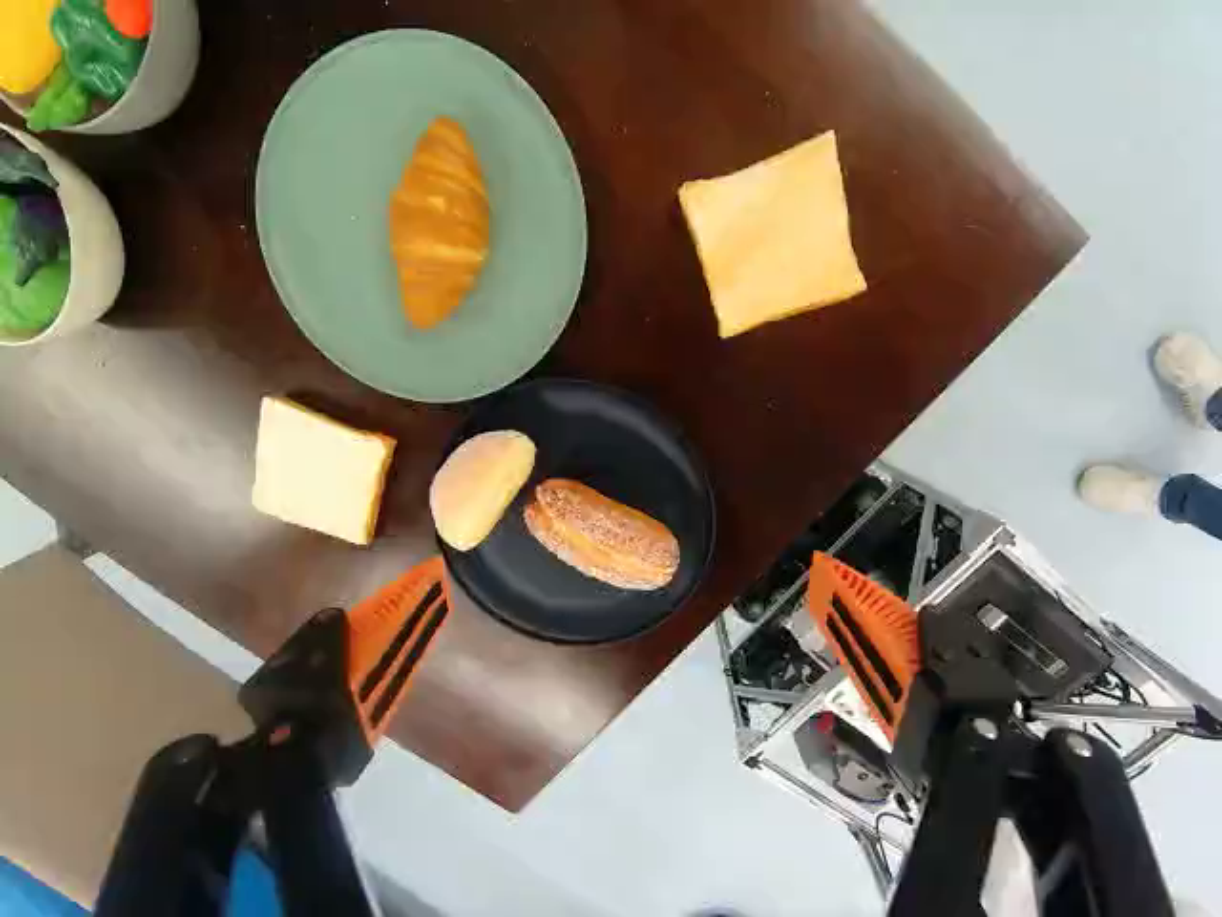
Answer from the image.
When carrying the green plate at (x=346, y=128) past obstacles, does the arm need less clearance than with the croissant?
no

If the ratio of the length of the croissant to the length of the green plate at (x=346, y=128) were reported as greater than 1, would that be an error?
yes

